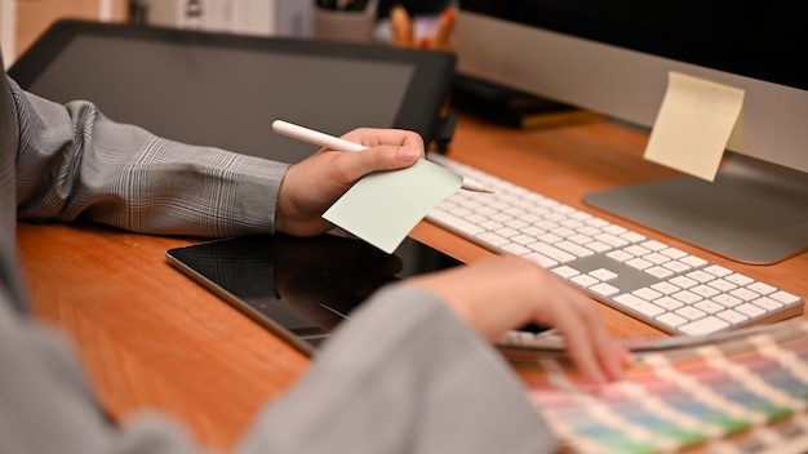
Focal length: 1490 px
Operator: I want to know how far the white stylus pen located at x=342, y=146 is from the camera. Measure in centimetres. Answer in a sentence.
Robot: The distance between the lens and the white stylus pen located at x=342, y=146 is 109.5 centimetres.
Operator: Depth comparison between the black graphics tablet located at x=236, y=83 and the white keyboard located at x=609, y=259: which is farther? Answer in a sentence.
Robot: As for the black graphics tablet located at x=236, y=83 and the white keyboard located at x=609, y=259, the farther away is the black graphics tablet.
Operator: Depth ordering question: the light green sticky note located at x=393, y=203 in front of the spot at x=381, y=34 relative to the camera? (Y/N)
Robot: Y
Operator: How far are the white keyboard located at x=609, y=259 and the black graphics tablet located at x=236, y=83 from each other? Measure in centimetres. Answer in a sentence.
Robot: As the crow flies, the white keyboard located at x=609, y=259 to the black graphics tablet located at x=236, y=83 is 38.0 centimetres.
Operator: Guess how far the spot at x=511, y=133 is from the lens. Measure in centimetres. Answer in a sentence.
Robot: The camera is separated from the spot at x=511, y=133 by 146.6 centimetres.
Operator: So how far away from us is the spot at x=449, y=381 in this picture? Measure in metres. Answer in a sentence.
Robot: Relative to the camera, the spot at x=449, y=381 sits at a depth of 0.867 metres.
